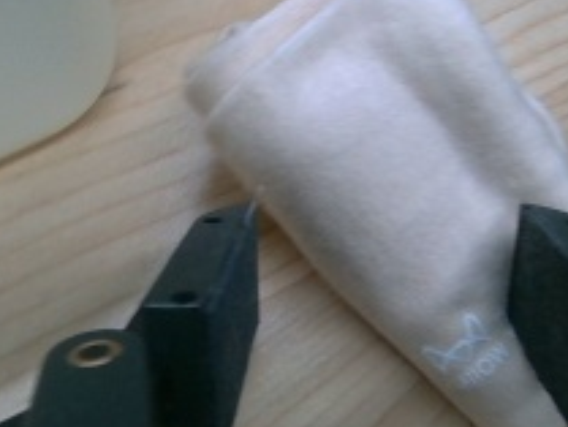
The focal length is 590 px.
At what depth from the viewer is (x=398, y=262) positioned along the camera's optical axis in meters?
0.103

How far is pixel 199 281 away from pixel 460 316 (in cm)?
4.4

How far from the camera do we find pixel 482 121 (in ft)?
0.323

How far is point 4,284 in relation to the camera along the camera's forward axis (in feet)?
0.373

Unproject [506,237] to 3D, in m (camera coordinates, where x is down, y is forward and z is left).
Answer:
(0.004, 0.093, -0.036)

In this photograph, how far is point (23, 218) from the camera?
0.120 metres

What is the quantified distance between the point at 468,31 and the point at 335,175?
32 millimetres

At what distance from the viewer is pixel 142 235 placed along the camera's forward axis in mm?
120

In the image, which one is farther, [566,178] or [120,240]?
[120,240]

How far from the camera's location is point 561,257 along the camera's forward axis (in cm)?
7.6

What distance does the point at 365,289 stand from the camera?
0.105 meters

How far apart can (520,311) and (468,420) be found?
0.102 ft

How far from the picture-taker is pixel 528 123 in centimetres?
9.1

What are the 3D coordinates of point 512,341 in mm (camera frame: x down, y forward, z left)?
(20, 91, -36)

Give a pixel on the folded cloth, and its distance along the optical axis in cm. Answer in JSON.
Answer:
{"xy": [392, 178], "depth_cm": 10.3}

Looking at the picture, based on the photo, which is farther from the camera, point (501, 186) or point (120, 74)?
point (120, 74)

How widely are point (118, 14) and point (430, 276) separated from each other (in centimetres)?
9.9

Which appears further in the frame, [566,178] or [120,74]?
[120,74]
